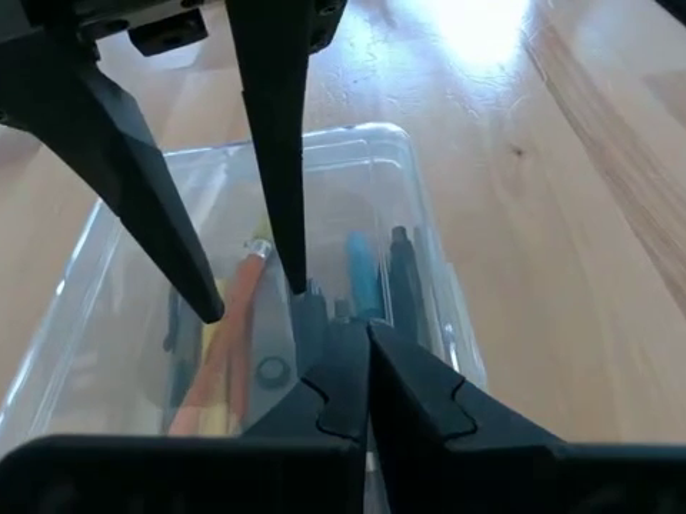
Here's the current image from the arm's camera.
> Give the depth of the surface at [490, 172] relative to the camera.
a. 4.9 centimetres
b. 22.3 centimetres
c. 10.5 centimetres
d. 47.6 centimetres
b
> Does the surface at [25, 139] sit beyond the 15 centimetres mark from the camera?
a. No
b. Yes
b
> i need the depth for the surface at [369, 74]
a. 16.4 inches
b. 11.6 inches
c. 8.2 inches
b
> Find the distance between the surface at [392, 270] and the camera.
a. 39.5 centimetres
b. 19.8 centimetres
b
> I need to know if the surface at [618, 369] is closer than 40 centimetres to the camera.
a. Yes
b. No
a
